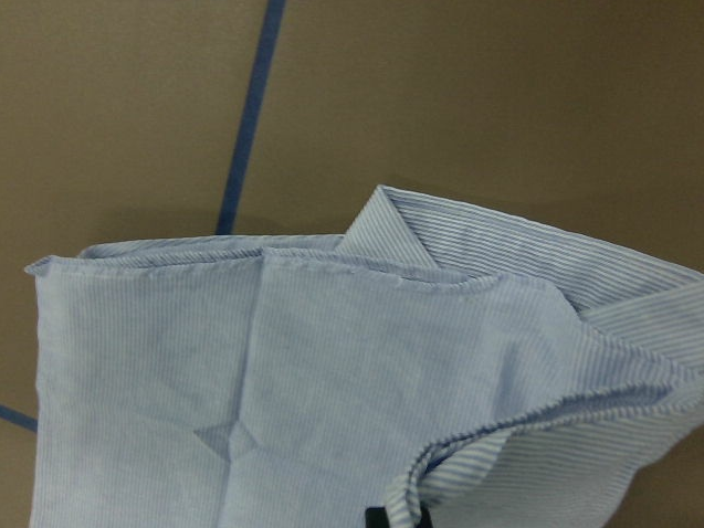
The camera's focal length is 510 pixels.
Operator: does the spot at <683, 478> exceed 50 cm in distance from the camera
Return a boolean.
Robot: false
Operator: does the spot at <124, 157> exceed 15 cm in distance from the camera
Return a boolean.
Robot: true
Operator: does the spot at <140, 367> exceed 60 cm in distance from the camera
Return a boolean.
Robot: false
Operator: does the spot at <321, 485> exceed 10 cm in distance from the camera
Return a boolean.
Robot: true
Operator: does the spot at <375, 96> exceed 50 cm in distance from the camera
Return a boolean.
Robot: false
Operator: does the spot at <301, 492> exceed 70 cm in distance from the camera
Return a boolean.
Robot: false
